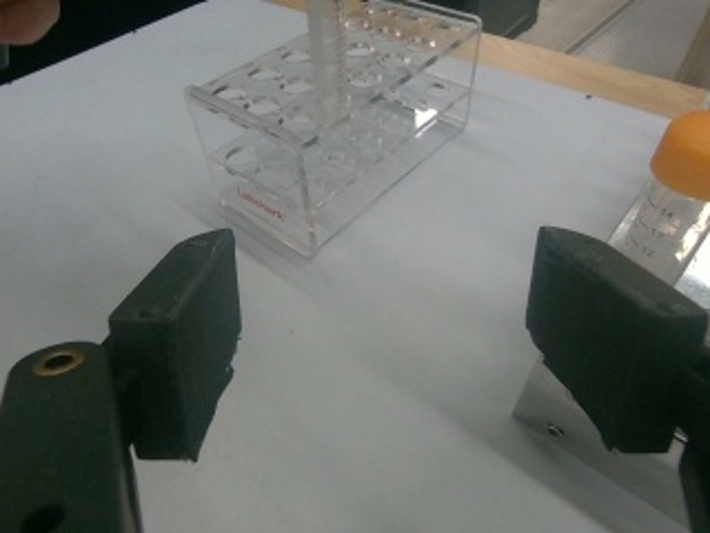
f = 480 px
Of the spot at (347, 434) and the spot at (509, 198), the camera is closer to the spot at (347, 434).
Of the spot at (287, 161) and the spot at (471, 200), the camera is closer to the spot at (287, 161).
Of the spot at (575, 478) and the spot at (167, 403), the camera is closer to the spot at (167, 403).
